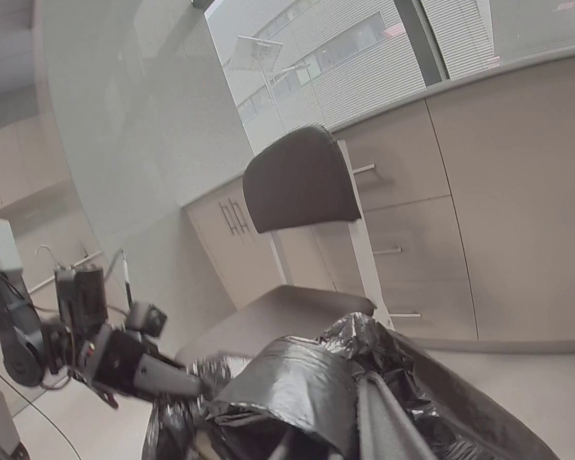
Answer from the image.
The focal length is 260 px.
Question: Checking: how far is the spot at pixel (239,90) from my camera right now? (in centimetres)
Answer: Estimated at 148.7 cm.

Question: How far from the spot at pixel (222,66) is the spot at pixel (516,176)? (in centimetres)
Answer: About 169.8 cm.

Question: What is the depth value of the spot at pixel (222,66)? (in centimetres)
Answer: The camera is 152.8 cm from the spot at pixel (222,66).

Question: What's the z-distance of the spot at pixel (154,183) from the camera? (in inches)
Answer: Maybe 51.3 in.

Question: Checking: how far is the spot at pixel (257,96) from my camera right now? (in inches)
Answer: I'd estimate 55.5 in.

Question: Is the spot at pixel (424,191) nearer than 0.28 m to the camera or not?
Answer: no

